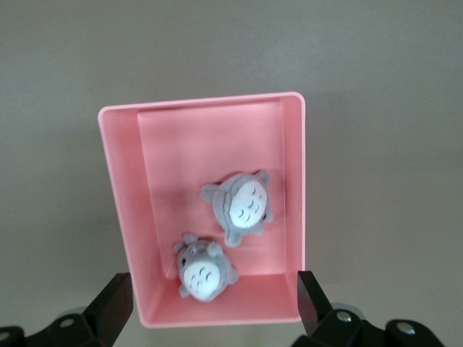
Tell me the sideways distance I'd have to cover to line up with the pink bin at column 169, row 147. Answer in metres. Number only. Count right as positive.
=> -0.085
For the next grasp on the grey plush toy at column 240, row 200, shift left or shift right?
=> right
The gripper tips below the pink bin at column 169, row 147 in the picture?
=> yes
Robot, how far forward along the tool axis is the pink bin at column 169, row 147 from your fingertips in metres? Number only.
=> 0.281
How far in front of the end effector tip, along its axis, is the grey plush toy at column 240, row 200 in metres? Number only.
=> 0.220
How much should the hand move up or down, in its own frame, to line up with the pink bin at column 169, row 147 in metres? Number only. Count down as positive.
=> -0.069
